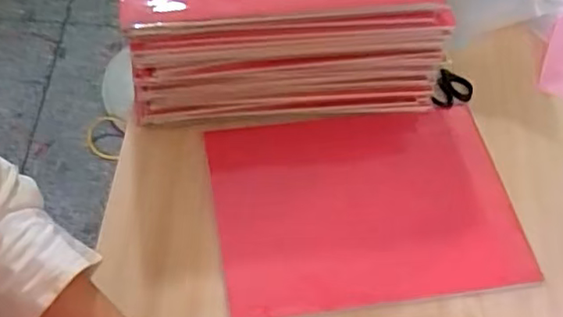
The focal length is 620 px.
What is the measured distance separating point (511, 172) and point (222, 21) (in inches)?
13.40

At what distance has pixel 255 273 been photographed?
1.889 feet

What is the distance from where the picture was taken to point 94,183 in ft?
5.016

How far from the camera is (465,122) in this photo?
0.696 m

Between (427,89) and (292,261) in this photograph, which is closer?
(292,261)

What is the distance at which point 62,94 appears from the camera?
1.643m

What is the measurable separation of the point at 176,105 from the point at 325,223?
189mm

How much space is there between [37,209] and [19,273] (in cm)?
5.3

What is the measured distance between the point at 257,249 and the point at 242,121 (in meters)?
0.148

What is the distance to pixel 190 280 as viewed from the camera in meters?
0.559

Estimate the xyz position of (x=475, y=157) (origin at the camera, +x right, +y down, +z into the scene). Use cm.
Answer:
(20.6, -0.2, 67.7)

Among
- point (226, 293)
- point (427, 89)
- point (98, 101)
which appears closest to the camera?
point (226, 293)

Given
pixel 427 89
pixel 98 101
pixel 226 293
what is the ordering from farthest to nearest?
pixel 98 101 > pixel 427 89 > pixel 226 293

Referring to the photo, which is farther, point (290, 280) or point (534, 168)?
point (534, 168)

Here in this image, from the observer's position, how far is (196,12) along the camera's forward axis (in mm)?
564

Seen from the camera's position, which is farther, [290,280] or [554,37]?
[554,37]

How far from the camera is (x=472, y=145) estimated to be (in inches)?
26.89

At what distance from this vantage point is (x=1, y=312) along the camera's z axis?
38.9 centimetres

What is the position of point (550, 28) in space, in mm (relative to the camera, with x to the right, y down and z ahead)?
(305, -149, 728)

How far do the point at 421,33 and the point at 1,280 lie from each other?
42.6 cm

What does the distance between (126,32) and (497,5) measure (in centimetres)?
41.7

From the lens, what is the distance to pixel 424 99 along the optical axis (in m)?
0.686

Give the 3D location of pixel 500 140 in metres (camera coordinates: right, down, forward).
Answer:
(0.234, -0.019, 0.686)
